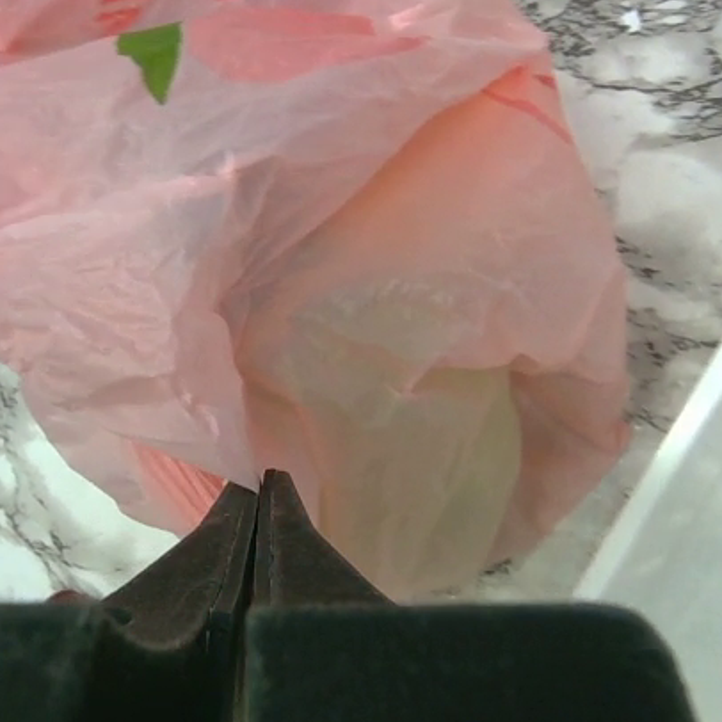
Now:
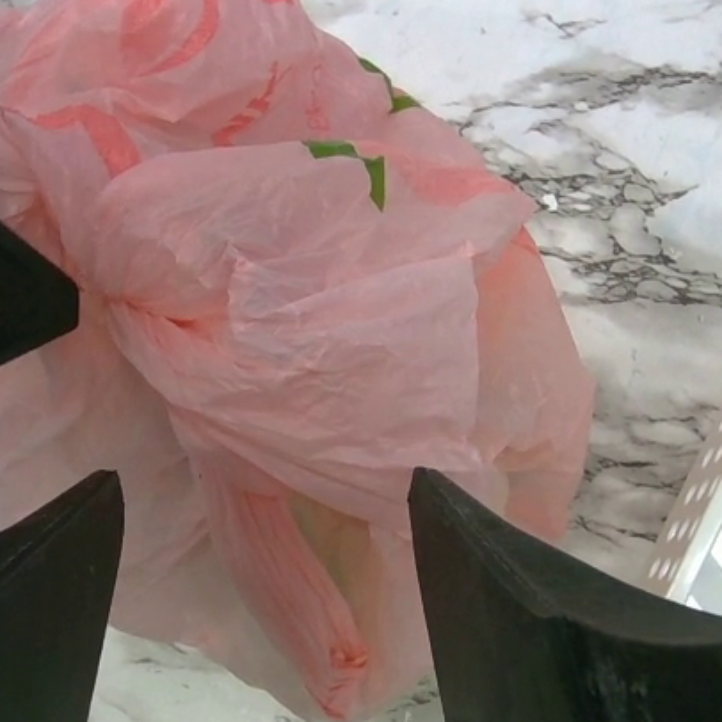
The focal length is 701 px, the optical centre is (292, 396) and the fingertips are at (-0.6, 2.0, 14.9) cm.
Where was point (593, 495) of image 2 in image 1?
[664, 384]
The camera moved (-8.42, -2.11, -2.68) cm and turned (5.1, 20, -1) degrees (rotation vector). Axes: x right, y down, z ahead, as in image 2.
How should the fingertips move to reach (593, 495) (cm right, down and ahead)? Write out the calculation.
Same point in image 1: (664, 384)
Lens distortion: small
With the camera's turn undone = (664, 384) rotated by (-5.1, -20, 1) degrees = (390, 449)
Shift in x = 390 - 593 = -203 px
Pixels from centre = 390 - 292 = 98 px
Depth = (focal length * move right - pixels from centre * move ahead) / shift = (701 * (-8.42) - 98 * (-2.68)) / (-203) = (-5902.42 - (-262.64)) / (-203) = -5639.78 / (-203) = 27.8 cm
Right of the camera = (x - centre x) * depth / focal length = (593 - 292) * 27.8 / 701 = 11.9 cm
Down from the camera = (y - centre y) * depth / focal length = (495 - 396) * 27.8 / 701 = 3.9 cm
Offset = (right, down, depth) - fingertips = (11.9, 3.9, 27.8) - (-0.6, 2.0, 14.9) = (12.5, 1.9, 12.9) cm
Between the fingers? no
